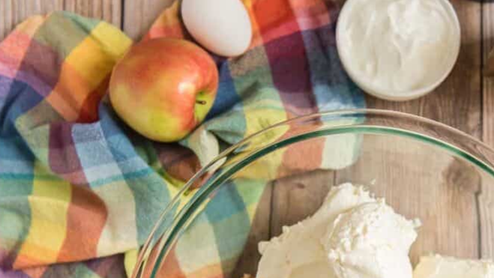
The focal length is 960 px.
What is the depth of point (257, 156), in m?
0.64
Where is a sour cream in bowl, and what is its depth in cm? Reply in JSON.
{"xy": [398, 37], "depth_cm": 67.0}
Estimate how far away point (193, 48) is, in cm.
66.4
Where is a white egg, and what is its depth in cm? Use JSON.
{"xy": [217, 19], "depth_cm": 66.1}
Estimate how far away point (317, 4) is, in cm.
68.7
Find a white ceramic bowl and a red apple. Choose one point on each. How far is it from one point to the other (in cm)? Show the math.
White ceramic bowl: pixel (345, 51), depth ≈ 67.3 cm
Red apple: pixel (164, 88), depth ≈ 64.3 cm
Offset in the image plane ≈ 12.5 cm
Depth offset = 67.3 - 64.3 = 3.0 cm
Straight-line distance = √(offset in the image plane² + depth offset²) = √(12.5² + 3.0²) = 12.9 cm
